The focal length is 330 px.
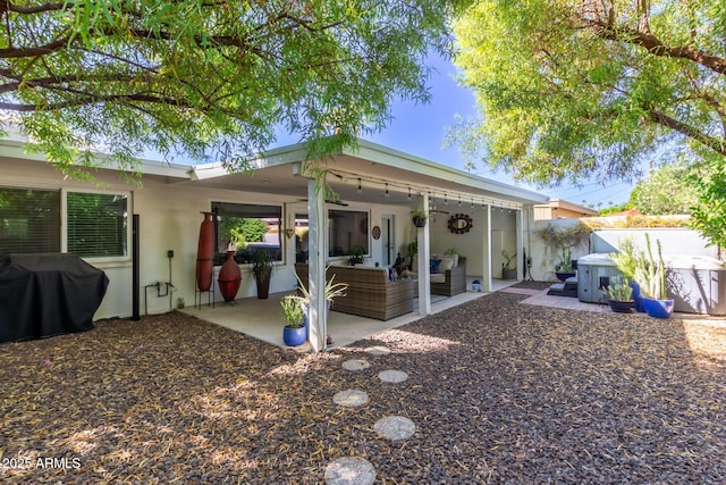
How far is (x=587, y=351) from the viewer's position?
13.9 feet

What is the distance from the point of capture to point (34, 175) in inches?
201

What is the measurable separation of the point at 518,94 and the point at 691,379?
386 centimetres

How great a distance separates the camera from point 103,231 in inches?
231

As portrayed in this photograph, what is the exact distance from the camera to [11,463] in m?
2.16

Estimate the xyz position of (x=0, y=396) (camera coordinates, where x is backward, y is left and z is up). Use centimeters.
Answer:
(-303, 332, -141)

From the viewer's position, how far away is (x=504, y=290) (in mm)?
8875

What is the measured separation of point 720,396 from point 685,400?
0.37 metres

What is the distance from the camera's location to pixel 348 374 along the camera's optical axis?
11.8 ft

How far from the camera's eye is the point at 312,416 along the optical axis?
9.03 ft

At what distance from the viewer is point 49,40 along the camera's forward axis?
2988 mm

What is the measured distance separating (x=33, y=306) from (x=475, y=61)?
828cm

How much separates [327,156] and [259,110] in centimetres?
89

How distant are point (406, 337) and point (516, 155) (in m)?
4.57

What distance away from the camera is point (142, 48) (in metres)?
2.82

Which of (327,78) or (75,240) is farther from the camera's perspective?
(75,240)

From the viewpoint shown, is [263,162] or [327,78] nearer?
[327,78]

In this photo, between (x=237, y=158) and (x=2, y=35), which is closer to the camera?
(x=2, y=35)

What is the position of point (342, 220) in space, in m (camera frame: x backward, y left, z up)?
(-9.80, 0.62, 0.64)

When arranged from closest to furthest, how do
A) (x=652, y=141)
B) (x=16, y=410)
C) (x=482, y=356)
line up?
(x=16, y=410) < (x=482, y=356) < (x=652, y=141)

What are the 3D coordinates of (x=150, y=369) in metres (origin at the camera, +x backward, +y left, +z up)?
(-3.68, 2.36, -1.41)

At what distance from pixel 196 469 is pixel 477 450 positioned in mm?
1873

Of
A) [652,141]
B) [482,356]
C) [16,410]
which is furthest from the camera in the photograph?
[652,141]
